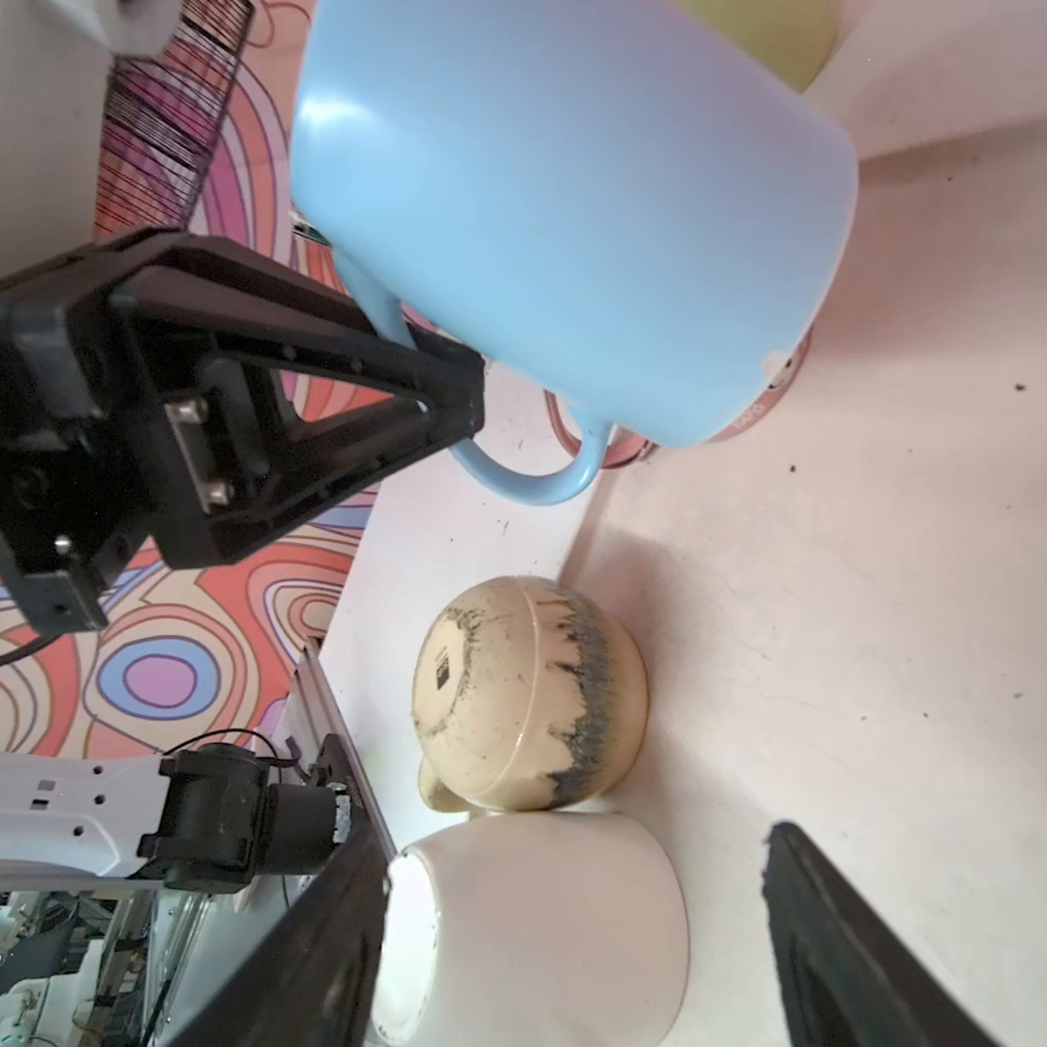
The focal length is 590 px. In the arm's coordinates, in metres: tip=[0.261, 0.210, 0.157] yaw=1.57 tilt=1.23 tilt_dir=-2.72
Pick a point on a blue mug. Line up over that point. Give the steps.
Blue mug: at (577, 208)
Spot straight below the gripper: (924, 880)
Gap right in the picture ≈ 0.035 m, after correcting for the viewing angle (in raw pixels, the point is left of the landing spot)
Gap up in the picture ≈ 0.099 m
Picture right, in the arm's axes = (cos(yaw), sin(yaw)) = (cos(1.57), sin(1.57)) = (0.001, 1.000)
Picture up, in the arm's axes = (-sin(yaw), cos(yaw)) = (-1.000, 0.001)
Move = gap right · picture right + gap up · picture up = 0.035 · (0.001, 1.000) + 0.099 · (-1.000, 0.001) = (-0.099, 0.035) m
Target = tip + move = (0.261, 0.210) + (-0.099, 0.035) = (0.162, 0.245) m
Length of the move = √((-0.099)² + 0.035²) = 0.105 m
Lined up to begin with (within 0.02 m)? 0.105 ≥ 0.02, so no
